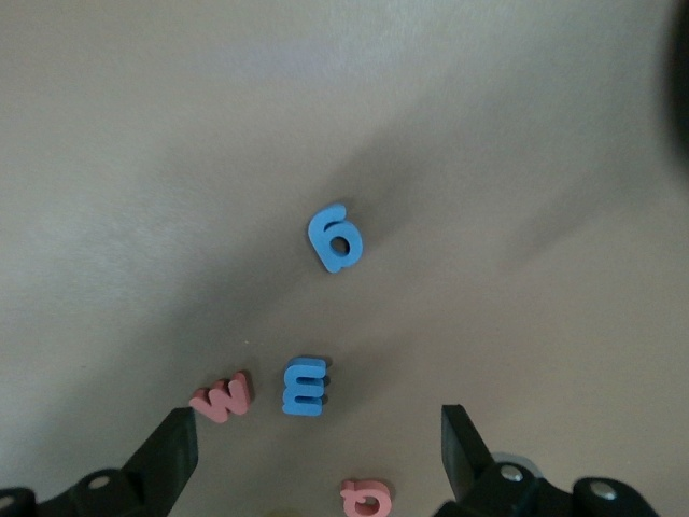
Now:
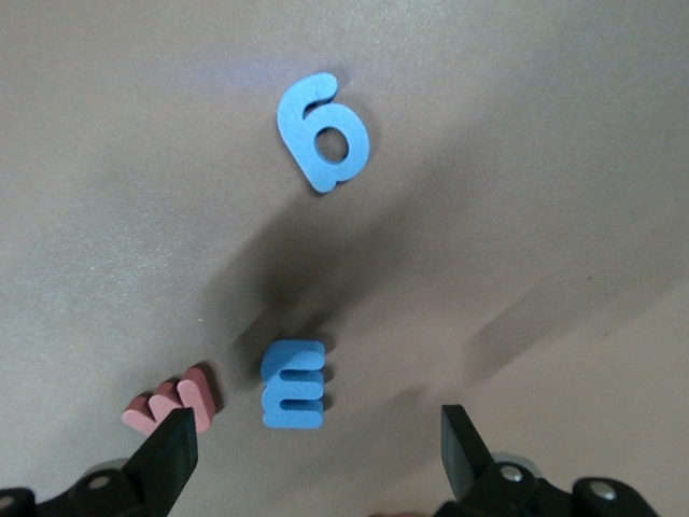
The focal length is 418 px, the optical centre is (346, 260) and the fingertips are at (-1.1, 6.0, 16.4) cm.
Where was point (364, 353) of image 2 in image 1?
[352, 369]
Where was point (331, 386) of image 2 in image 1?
[328, 389]
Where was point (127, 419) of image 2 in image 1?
[193, 404]
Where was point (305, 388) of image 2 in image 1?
[311, 389]
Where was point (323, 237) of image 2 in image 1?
[330, 297]
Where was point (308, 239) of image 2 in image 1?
[321, 298]
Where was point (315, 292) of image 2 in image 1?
[323, 329]
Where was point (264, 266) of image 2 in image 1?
[291, 312]
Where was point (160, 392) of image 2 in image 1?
[216, 387]
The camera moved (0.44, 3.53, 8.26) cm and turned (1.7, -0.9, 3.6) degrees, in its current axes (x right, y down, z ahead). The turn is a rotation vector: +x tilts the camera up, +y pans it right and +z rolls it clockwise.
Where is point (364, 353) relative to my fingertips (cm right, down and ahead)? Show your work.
Same point in image 1: (352, 369)
Lens distortion: small
Corrected for the turn = (352, 369) rotated by (-1.7, 0.9, -3.6) degrees = (366, 382)
Disparity in y = 382 - 353 = 29 px
Pixels from centre = 382 - 260 = 122 px
Depth = (focal length × move down - pixels from centre × move ahead) / disparity = (418 × 3.53 - 122 × 8.26) / 29 = (1475.54 - 1007.72) / 29 = 467.82 / 29 = 16.1 cm
Right of the camera = (x - centre x) × depth / focal length = (364 - 346) × 16.1 / 418 = 0.7 cm
Down from the camera = (y - centre y) × depth / focal length = (353 - 260) × 16.1 / 418 = 3.6 cm
From the fingertips = (right, down, depth) - fingertips = (0.7, 3.6, 16.1) - (-1.1, 6.0, 16.4) = (1.8, -2.4, -0.3) cm
Is that point where the fingertips would close? no
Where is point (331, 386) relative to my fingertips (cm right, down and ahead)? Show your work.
Same point in image 1: (328, 389)
Lens distortion: small
Corrected for the turn = (328, 389) rotated by (-1.7, 0.9, -3.6) degrees = (343, 403)
Disparity in y = 403 - 386 = 17 px
Pixels from centre = 403 - 260 = 143 px
Depth = (focal length × move down - pixels from centre × move ahead) / disparity = (418 × 3.53 - 143 × 8.26) / 17 = (1475.54 - 1181.18) / 17 = 294.36 / 17 = 17.3 cm
Right of the camera = (x - centre x) × depth / focal length = (331 - 346) × 17.3 / 418 = -0.6 cm
Down from the camera = (y - centre y) × depth / focal length = (386 - 260) × 17.3 / 418 = 5.2 cm
From the fingertips = (right, down, depth) - fingertips = (-0.6, 5.2, 17.3) - (-1.1, 6.0, 16.4) = (0.5, -0.8, 0.9) cm
Is that point where the fingertips would close? maybe
